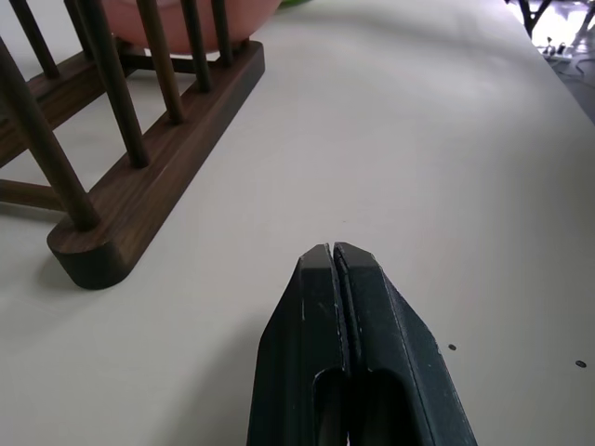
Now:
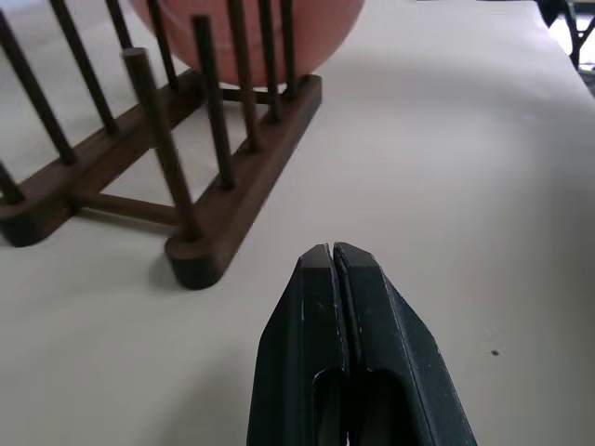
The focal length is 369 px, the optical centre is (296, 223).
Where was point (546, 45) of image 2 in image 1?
[502, 17]
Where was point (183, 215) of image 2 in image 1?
[67, 198]
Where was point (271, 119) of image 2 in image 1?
[198, 88]
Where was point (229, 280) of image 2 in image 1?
[138, 277]
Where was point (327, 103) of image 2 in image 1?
[270, 73]
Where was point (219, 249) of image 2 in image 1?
[122, 240]
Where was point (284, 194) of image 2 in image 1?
[213, 174]
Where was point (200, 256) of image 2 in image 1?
[93, 250]
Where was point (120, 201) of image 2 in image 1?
[5, 184]
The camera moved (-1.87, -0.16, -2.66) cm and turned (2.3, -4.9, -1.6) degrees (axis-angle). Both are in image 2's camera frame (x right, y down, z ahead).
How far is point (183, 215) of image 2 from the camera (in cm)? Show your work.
Same point in image 1: (67, 198)
Lens distortion: small
Corrected for the turn = (67, 198) rotated by (-2.3, 4.9, 1.6) degrees = (110, 208)
Disparity in x = 110 - 183 = -73 px
Pixels from centre = 110 - 296 = -186 px
Depth = (focal length * move right - pixels from centre * move ahead) / disparity = (369 * (-1.87) - (-186) * (-2.66)) / (-73) = (-690.03 - 494.76) / (-73) = -1184.79 / (-73) = 16.2 cm
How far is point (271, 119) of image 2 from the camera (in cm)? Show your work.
Same point in image 1: (198, 88)
Lens distortion: small
Corrected for the turn = (198, 88) rotated by (-2.3, 4.9, 1.6) degrees = (236, 105)
Disparity in x = 236 - 271 = -35 px
Pixels from centre = 236 - 296 = -60 px
Depth = (focal length * move right - pixels from centre * move ahead) / disparity = (369 * (-1.87) - (-60) * (-2.66)) / (-35) = (-690.03 - 159.6) / (-35) = -849.63 / (-35) = 24.3 cm
